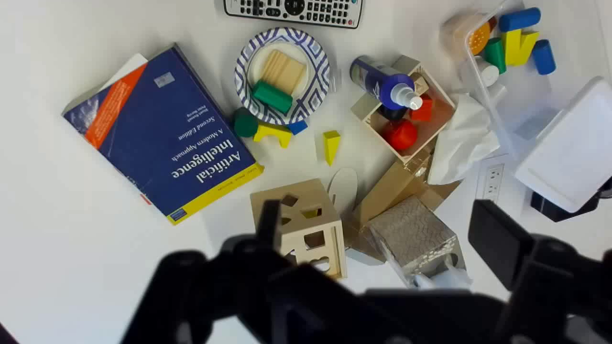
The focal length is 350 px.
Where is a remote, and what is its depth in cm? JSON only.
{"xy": [336, 15], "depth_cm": 53.5}
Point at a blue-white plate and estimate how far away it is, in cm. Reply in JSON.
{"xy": [288, 39], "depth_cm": 53.2}
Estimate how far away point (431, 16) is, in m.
0.587
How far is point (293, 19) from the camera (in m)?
0.523
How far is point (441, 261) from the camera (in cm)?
62.7
